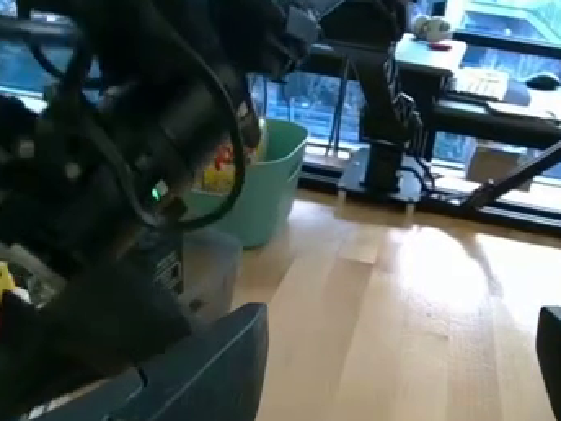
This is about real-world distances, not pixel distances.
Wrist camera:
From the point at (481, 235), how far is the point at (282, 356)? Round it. approximately 40cm
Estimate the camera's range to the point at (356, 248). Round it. approximately 68cm
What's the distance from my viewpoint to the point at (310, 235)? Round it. approximately 70cm
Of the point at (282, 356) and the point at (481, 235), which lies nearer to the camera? the point at (282, 356)
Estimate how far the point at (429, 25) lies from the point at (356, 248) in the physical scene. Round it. approximately 108cm
